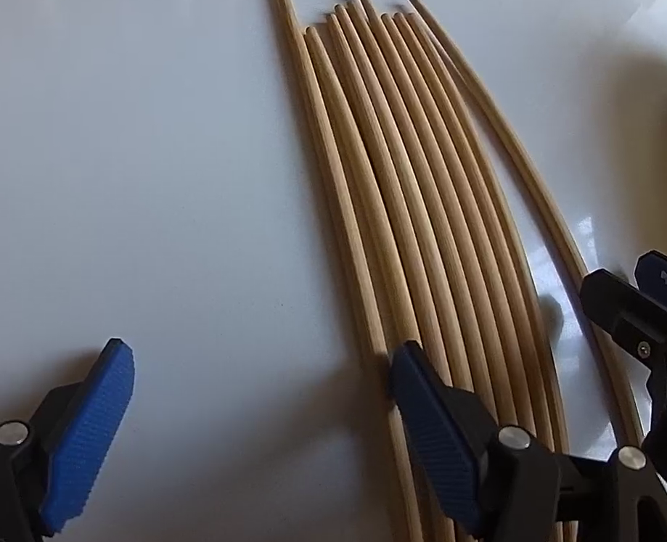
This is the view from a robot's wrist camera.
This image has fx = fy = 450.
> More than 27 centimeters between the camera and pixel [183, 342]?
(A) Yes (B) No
(B)
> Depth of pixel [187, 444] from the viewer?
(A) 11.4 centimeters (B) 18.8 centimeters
(A)
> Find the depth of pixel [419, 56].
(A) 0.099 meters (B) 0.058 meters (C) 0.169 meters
(C)
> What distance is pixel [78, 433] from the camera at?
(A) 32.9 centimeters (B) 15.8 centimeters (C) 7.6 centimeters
(C)
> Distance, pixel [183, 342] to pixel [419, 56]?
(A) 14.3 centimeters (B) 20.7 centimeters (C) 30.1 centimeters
(A)
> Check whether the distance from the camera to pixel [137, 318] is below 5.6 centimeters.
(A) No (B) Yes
(A)
